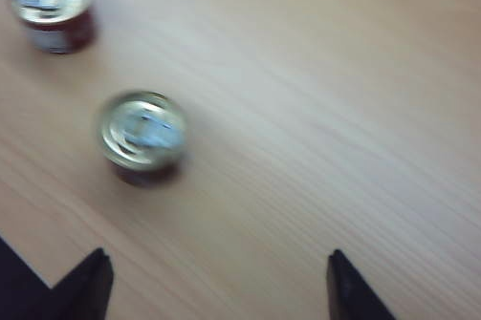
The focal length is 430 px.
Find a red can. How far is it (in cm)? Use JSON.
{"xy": [143, 136], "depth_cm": 26.4}
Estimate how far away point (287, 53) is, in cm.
36.3
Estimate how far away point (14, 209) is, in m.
0.272
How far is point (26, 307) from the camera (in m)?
0.243
